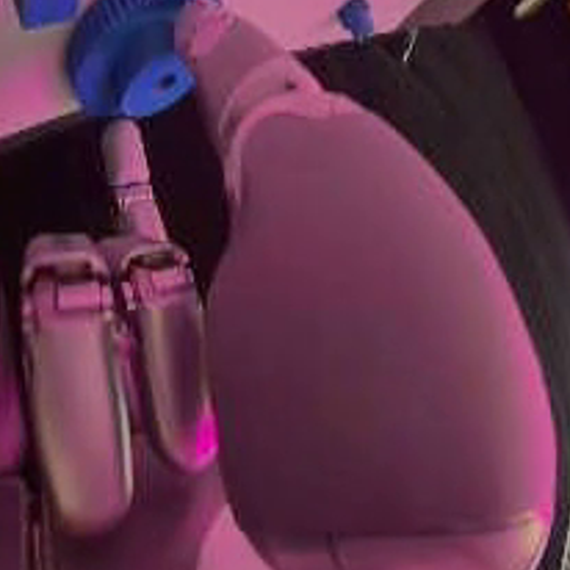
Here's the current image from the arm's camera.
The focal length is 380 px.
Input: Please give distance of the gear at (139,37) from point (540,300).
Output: 170 centimeters
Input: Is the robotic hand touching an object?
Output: Yes, the fingertips of the robotic hand are in contact with an object.
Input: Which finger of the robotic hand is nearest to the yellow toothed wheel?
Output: The toothed wheel is blue, not yellow; the thumb and an extended finger are both at it.
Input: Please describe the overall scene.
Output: A robotic hand with a large, smooth thumb section and jointed fingers holds a blue toothed wheel near the top of the view. Other blue items rest on a pale surface at the top, and a dark area lies behind the hand. Pinkish light tints much of the scene.
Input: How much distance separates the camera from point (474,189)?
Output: Somewhere near 122 centimeters.
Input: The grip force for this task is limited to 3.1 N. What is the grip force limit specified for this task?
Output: The specified grip force limit is 3.1 N.
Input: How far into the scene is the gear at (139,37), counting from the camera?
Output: 10 centimeters.
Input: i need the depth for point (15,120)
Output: The camera is 11 centimeters from point (15,120).
